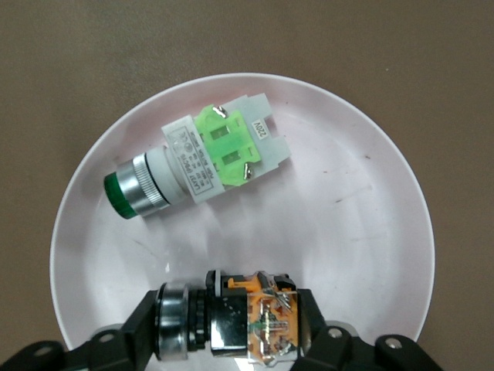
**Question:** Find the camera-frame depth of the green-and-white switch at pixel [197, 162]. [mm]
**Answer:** about 128 millimeters

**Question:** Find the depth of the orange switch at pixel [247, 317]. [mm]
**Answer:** about 128 millimeters

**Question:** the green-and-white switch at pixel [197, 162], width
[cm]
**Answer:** about 4 centimeters

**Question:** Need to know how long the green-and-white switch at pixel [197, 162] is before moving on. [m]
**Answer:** about 0.08 meters

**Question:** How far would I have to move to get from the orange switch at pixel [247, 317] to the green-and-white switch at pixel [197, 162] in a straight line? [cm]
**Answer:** about 7 centimeters

